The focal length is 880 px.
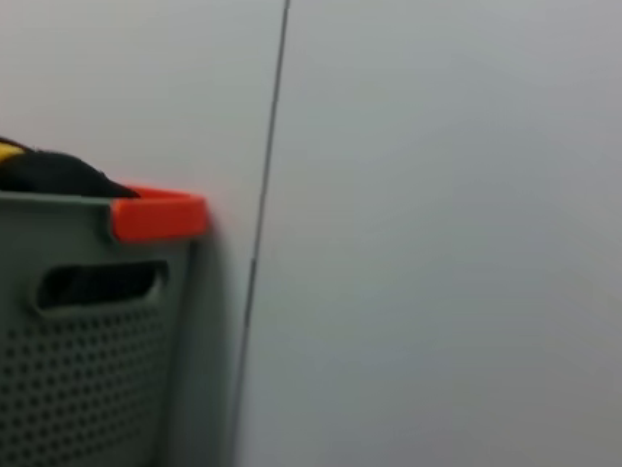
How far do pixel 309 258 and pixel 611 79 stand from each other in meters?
0.204

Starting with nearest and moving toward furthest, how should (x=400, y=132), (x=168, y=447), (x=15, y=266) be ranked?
(x=15, y=266) → (x=400, y=132) → (x=168, y=447)

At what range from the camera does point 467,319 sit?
19.44 inches

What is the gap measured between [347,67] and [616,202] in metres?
0.179

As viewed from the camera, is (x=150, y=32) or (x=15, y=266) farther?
(x=150, y=32)

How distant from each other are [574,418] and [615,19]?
0.203 meters

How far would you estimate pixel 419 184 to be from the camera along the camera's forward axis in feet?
1.674

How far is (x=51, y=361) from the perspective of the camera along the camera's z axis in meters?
0.469

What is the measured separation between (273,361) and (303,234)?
8.7 cm

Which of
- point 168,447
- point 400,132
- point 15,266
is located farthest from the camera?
point 168,447

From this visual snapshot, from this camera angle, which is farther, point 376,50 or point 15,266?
point 376,50

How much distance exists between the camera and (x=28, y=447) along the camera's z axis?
468 millimetres

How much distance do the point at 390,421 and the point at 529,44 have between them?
8.91 inches

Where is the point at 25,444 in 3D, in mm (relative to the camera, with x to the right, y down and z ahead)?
(-154, 114, 465)

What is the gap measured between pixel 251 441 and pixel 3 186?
0.228m

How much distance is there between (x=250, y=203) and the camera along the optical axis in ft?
1.901

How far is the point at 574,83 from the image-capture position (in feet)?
1.517

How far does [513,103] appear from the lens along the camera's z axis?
1.573 ft

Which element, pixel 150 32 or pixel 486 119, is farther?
pixel 150 32

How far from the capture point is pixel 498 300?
484mm

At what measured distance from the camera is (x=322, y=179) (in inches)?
21.54

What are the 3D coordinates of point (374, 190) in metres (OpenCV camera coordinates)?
(0.038, -0.026, 0.527)

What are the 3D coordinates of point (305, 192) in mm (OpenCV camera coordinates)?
(-4, -26, 554)
